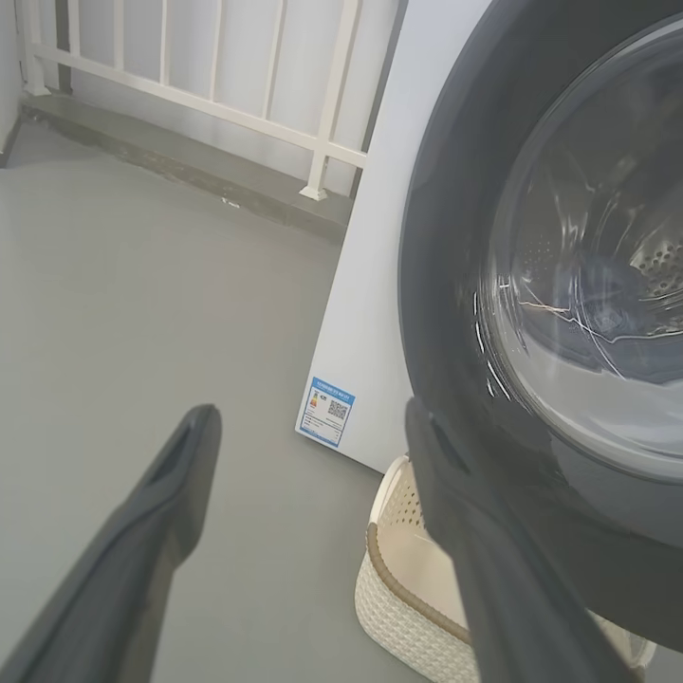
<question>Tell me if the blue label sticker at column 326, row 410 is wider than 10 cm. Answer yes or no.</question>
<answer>No.</answer>
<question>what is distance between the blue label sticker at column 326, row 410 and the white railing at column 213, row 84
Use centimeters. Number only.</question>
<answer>98.5</answer>
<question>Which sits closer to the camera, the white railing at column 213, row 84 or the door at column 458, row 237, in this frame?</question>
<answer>door</answer>
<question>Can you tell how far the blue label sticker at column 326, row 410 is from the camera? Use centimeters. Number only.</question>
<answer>66.5</answer>
